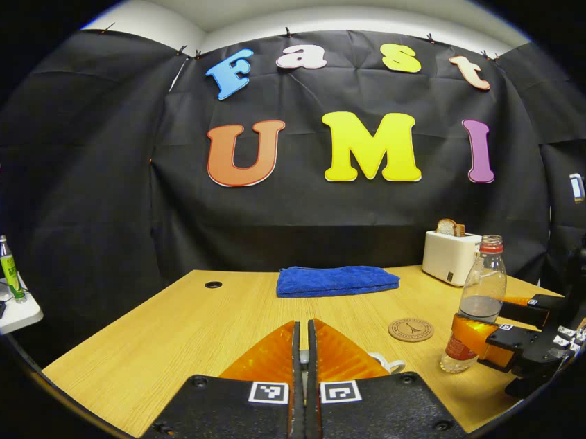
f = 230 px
Prompt: camera distance: the spot at <165, 234> less than the spot at <443, 129>? Format: JSON
Response: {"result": false}

Prompt: need distance the spot at <345, 111> to the spot at <165, 234>
I need it in meters. No need to be exact. Format: JSON
Response: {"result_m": 0.85}

Prompt: What distance is the spot at <410, 184> from the camera at in meters? No need to be exact. Format: JSON
Response: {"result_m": 0.65}

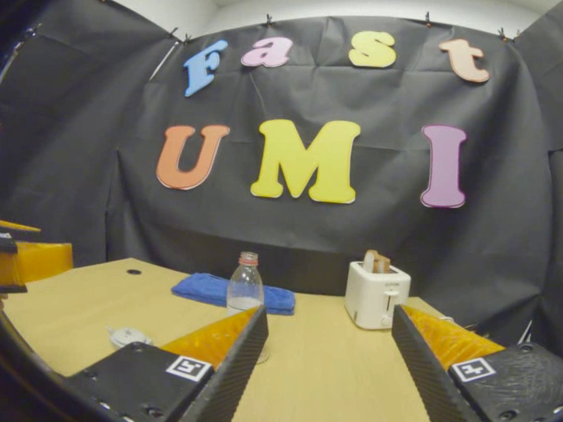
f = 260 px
Prompt: camera distance: the spot at <353, 151> less than the spot at <247, 320>? Format: JSON
Response: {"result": false}

Prompt: need distance the spot at <248, 138> to the spot at <247, 320>
I need it in meters. No need to be exact. Format: JSON
Response: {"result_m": 0.85}

Prompt: What distance is the spot at <323, 29> from the camera at in meters? No need to be exact. Format: JSON
Response: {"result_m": 0.87}

